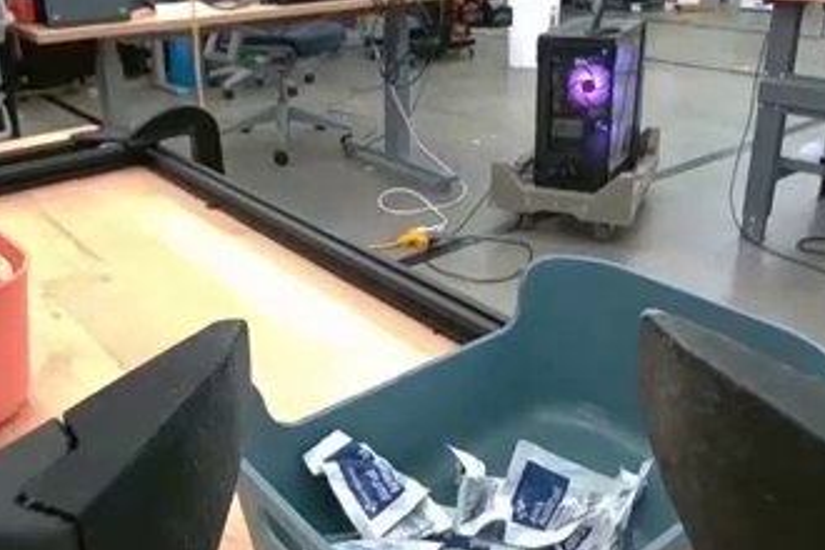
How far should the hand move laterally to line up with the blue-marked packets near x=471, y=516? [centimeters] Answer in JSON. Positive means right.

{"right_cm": 3.2}

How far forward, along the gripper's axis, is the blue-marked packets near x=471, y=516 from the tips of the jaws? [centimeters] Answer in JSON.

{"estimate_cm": 14.9}

